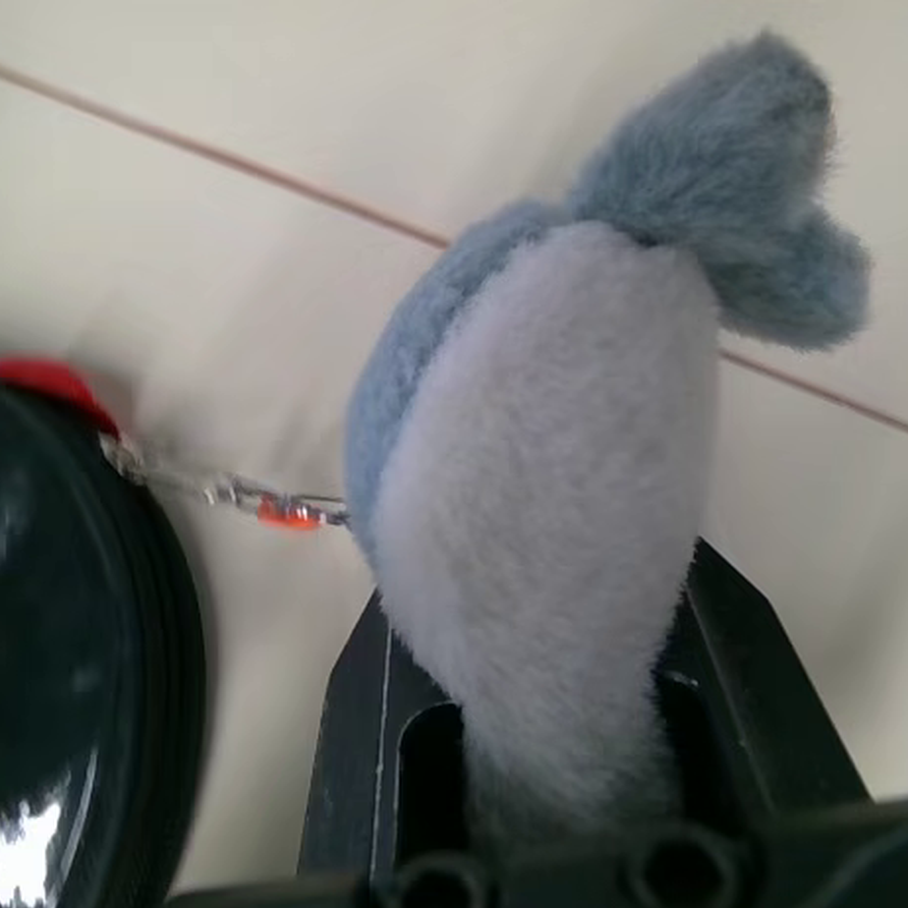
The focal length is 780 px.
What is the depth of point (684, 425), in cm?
6.1
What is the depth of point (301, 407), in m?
0.15
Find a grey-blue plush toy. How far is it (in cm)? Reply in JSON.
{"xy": [531, 421], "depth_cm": 5.8}
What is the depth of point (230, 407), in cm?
15.2
